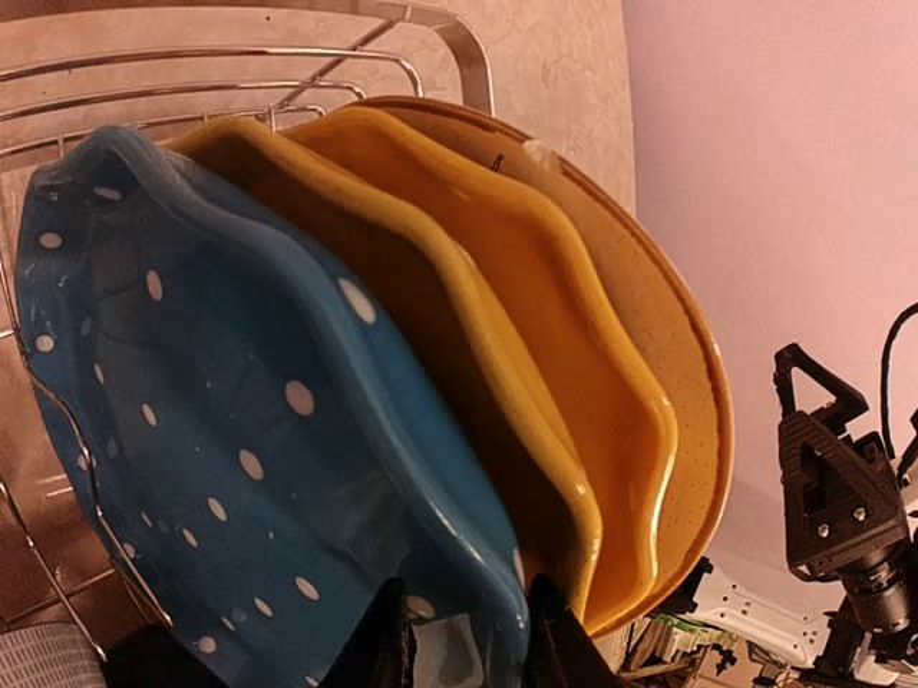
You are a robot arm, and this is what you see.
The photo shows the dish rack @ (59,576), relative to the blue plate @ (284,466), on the left.
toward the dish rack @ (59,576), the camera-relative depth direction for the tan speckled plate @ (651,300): farther
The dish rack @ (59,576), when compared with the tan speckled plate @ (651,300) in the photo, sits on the left.
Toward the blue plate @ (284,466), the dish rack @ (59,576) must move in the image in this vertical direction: up.
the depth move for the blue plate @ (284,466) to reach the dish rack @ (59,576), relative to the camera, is farther
